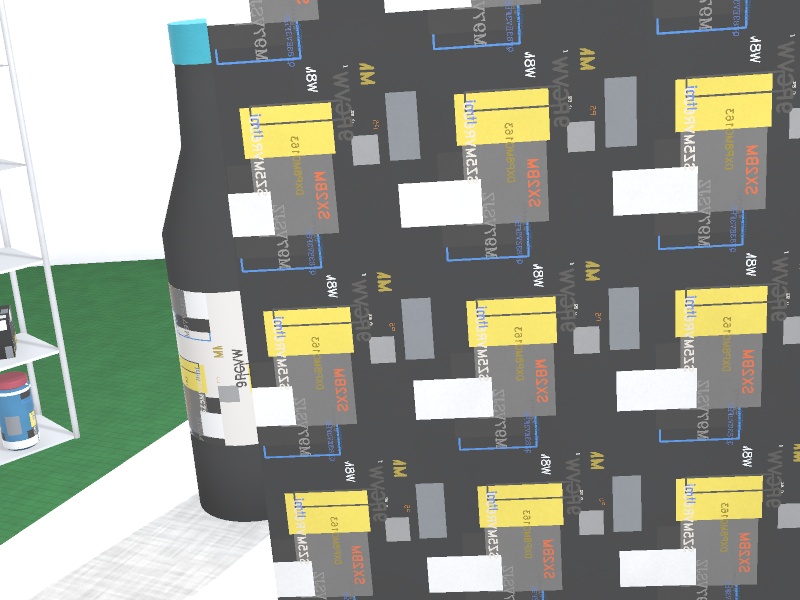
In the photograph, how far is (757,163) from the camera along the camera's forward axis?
0.34m

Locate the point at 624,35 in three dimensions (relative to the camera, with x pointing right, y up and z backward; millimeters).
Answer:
(64, 75, -330)

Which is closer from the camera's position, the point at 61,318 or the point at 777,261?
the point at 777,261

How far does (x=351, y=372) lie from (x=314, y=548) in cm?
6.5

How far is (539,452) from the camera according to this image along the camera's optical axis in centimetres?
37.2

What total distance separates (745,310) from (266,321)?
0.15 metres

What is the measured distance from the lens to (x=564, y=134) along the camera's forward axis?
34.0cm

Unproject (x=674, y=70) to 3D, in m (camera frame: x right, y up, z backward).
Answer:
(0.078, 0.065, -0.332)

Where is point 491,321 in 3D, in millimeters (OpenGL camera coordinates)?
(28, -7, -359)

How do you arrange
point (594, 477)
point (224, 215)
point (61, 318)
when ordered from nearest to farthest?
point (594, 477)
point (224, 215)
point (61, 318)

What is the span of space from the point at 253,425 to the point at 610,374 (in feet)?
0.74

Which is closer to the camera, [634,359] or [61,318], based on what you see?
[634,359]

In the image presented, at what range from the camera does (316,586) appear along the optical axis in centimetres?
39.3

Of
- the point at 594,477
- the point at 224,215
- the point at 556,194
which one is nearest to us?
the point at 556,194

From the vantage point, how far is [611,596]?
38.7 centimetres

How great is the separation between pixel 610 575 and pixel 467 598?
0.05 metres

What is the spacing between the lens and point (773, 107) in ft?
1.09

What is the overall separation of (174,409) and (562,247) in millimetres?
2274

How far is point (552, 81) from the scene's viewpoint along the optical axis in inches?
13.19

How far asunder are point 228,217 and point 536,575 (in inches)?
8.53

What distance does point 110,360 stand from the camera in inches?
113.12

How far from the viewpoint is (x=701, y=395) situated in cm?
36.2
